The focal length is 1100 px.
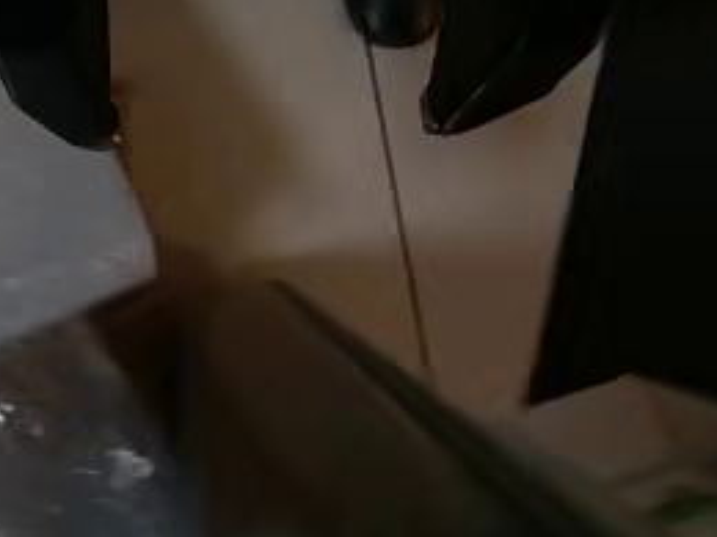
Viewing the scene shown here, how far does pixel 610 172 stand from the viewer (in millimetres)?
763

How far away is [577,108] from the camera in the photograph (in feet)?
2.481

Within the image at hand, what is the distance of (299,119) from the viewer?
2.387 ft

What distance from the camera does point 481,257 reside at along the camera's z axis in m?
0.763

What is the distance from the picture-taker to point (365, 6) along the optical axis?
0.705 m

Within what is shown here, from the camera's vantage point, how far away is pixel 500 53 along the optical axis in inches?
3.79

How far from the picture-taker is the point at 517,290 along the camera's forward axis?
0.771m
